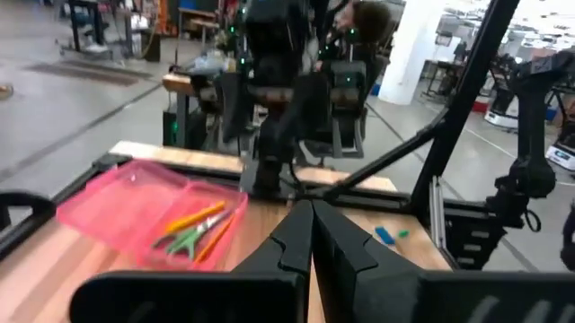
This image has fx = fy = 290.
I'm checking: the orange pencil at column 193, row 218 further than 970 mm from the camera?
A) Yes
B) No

B) No

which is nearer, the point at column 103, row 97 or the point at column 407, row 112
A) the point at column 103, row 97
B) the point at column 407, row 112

A) the point at column 103, row 97

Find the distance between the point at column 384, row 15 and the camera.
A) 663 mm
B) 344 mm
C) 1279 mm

B) 344 mm

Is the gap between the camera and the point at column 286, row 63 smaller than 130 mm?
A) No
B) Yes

A) No

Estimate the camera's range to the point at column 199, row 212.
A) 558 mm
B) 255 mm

A) 558 mm

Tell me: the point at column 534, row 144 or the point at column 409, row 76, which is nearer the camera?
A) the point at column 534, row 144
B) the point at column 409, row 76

A) the point at column 534, row 144

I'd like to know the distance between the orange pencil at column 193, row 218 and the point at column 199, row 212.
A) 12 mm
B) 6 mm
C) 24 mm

C) 24 mm

